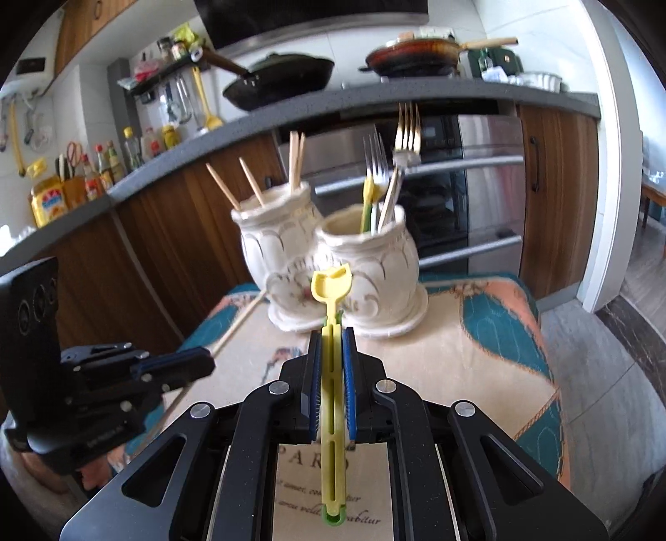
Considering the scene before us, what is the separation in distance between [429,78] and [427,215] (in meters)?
0.312

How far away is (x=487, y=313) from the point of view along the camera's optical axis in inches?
9.29

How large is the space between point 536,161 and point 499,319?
0.567 m

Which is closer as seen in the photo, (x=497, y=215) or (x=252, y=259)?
(x=252, y=259)

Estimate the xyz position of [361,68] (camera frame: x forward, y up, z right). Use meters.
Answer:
(0.697, 0.741, 0.100)

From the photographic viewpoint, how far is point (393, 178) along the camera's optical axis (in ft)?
0.735

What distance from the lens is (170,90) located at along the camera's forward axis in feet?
2.332

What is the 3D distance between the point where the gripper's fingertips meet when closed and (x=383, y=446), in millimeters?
103

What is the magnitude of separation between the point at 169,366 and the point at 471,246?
671 millimetres

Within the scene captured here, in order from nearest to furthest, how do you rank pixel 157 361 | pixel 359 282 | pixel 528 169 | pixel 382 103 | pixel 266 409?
pixel 266 409 → pixel 157 361 → pixel 359 282 → pixel 382 103 → pixel 528 169

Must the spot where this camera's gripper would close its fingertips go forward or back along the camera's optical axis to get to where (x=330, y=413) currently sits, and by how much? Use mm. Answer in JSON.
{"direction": "back", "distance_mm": 31}

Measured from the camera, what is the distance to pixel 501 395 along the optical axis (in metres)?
0.157

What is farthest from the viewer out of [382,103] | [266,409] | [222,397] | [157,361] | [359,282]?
[382,103]

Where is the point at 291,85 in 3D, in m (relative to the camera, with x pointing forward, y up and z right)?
(0.573, 0.533, -0.116)

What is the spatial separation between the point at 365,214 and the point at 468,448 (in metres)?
0.224

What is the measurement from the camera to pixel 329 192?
0.474 meters

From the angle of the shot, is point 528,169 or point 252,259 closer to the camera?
point 252,259

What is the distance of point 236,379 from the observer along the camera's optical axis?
251 mm

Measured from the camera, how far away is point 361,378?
0.283 feet

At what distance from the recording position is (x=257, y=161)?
47.2cm

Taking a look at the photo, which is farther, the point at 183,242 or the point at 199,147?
the point at 183,242

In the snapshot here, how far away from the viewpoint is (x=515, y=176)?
498mm

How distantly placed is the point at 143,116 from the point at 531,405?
1494mm

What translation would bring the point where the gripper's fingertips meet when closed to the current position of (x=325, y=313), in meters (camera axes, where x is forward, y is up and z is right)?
(0.145, -0.006, -0.010)

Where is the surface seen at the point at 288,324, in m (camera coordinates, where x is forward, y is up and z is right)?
(0.281, -0.055, -0.050)

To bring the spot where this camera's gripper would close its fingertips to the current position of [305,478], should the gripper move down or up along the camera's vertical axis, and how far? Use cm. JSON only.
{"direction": "down", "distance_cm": 11.6}

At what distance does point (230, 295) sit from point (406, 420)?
395 millimetres
